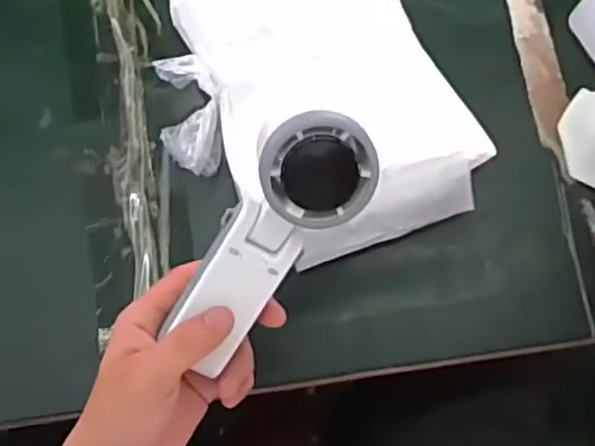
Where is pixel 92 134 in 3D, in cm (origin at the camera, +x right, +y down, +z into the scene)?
(-15.9, -6.9, 52.1)

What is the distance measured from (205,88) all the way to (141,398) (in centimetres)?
22.5

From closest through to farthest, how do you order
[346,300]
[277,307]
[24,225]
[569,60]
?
[277,307]
[346,300]
[569,60]
[24,225]

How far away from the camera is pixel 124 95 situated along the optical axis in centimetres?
52.3

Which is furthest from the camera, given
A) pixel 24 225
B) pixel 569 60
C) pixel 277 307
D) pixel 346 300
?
pixel 24 225

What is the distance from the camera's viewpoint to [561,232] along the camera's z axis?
1.656ft

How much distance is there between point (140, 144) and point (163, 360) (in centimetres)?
21.2

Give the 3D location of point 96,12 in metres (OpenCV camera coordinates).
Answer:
(-0.162, -0.168, 0.543)

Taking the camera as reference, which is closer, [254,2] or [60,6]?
[254,2]

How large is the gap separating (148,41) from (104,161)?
100 millimetres

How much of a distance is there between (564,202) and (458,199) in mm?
91

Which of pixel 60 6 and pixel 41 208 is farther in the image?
pixel 41 208

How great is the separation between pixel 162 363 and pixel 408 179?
205mm

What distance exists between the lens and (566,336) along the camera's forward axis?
1.591ft

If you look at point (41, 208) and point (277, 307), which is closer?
point (277, 307)

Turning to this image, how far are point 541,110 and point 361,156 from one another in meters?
0.251

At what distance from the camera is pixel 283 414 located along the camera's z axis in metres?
1.026

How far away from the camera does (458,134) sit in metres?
0.473

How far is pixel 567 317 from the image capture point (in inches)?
19.21

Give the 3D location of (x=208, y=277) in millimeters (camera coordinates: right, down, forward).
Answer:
(-48, 29, 361)

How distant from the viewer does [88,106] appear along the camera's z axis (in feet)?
1.728

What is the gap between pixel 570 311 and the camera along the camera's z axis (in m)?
0.489

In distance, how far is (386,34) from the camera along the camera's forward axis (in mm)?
493
